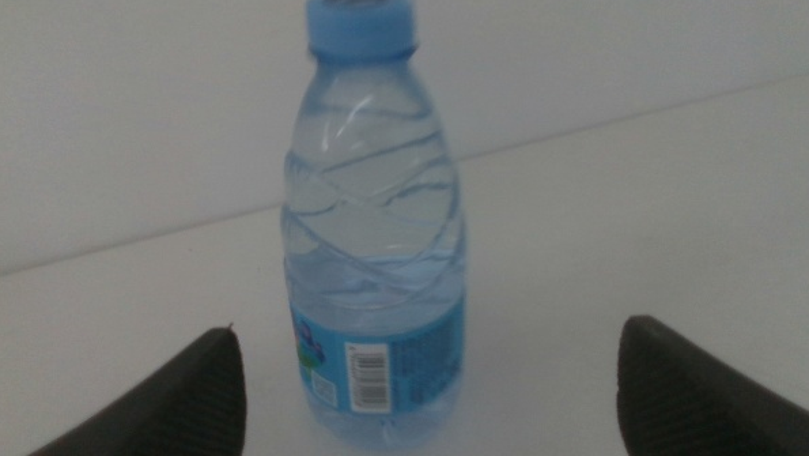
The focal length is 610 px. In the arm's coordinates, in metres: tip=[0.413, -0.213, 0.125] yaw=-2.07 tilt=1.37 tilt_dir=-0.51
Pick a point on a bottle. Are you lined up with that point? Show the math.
Bottle: at (388, 368)
Where the gripper would land if lowered straight down: below the picture
Gap right in the picture ≈ -0.006 m
Gap up in the picture ≈ 0.068 m
Picture right, in the arm's axes = (cos(yaw), sin(yaw)) = (cos(-2.07), sin(-2.07)) = (-0.479, -0.878)
Picture up, in the arm's axes = (-sin(yaw), cos(yaw)) = (0.878, -0.479)
Move = gap right × picture right + gap up × picture up = -0.006 × (-0.479, -0.878) + 0.068 × (0.878, -0.479) = (0.063, -0.027) m
Goal = tip + move = (0.413, -0.213) + (0.063, -0.027) = (0.476, -0.240) m
Length of the move = √(0.063² + (-0.027)²) = 0.069 m
Lined up (within 0.02 m)? 0.069 ≥ 0.02, so no
